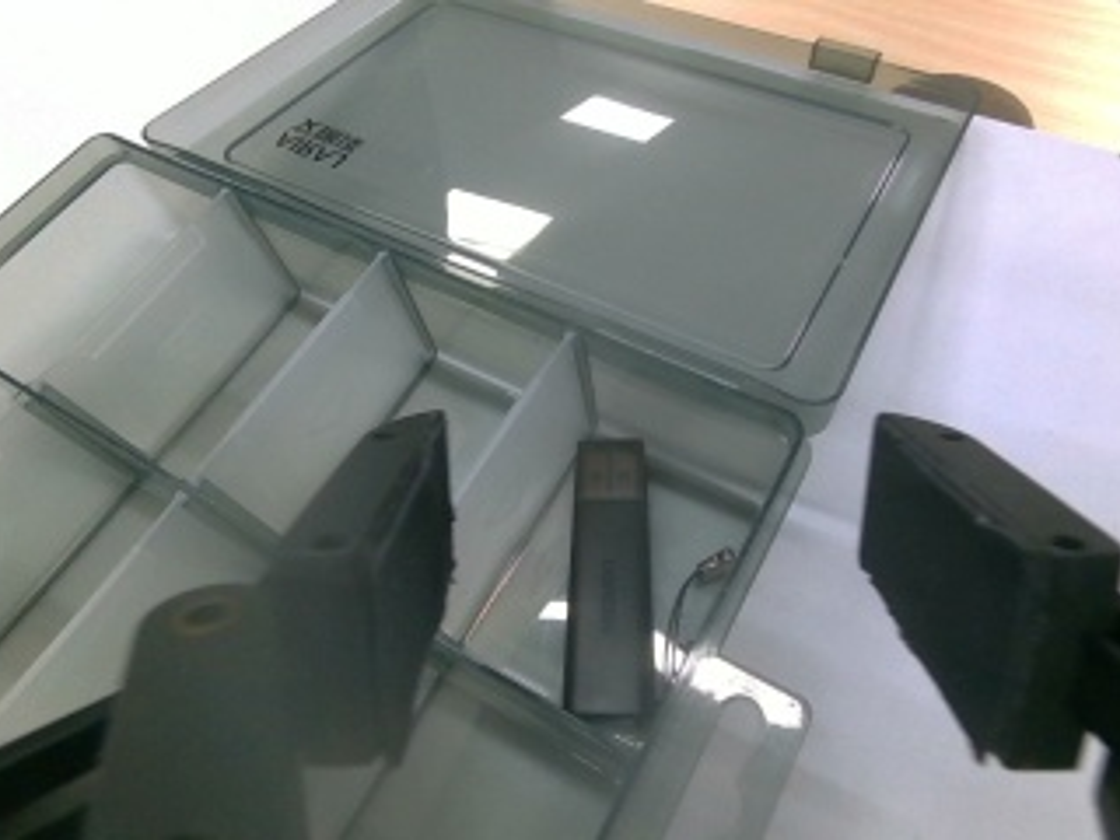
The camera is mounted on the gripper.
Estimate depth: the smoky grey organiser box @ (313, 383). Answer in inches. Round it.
6 in.

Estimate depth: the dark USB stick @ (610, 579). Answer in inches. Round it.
6 in.

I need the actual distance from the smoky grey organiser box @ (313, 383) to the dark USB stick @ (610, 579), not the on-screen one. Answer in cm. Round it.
7 cm.

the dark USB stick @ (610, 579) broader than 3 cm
No.

